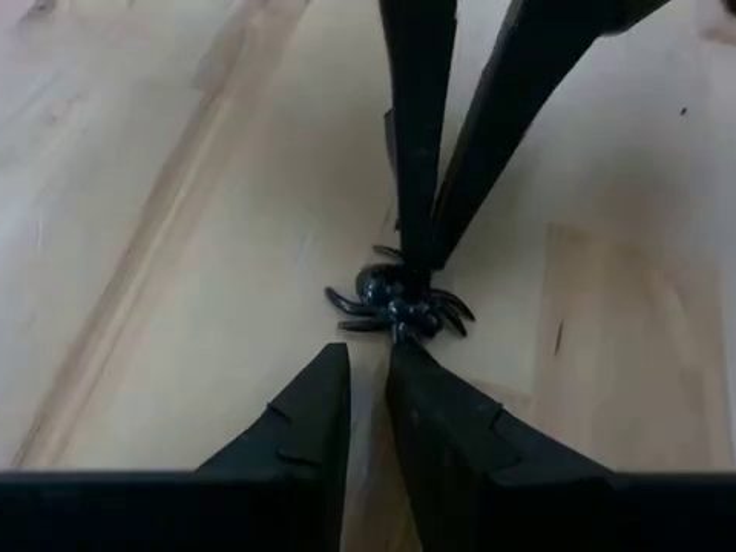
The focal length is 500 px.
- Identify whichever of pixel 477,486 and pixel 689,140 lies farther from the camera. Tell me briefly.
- Pixel 689,140, by depth.
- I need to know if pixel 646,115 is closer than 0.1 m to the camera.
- no
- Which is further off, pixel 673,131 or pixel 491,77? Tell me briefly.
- Pixel 673,131 sits farther back.
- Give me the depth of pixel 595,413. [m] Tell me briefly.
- Approximately 0.102 m.
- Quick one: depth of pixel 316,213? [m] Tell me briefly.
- 0.115 m.
